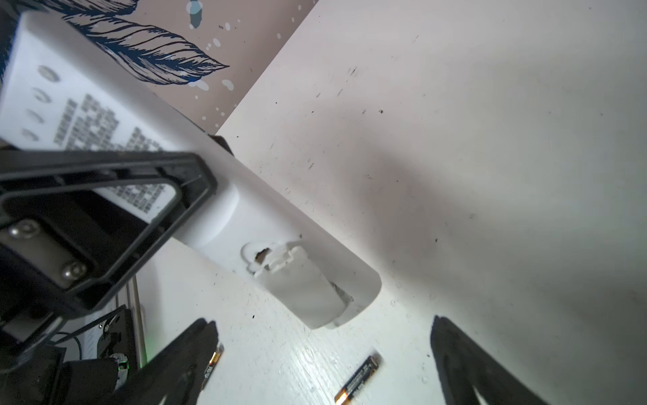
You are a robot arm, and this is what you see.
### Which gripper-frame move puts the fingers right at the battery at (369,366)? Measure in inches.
right by 1.5, down by 4.2 and forward by 1.7

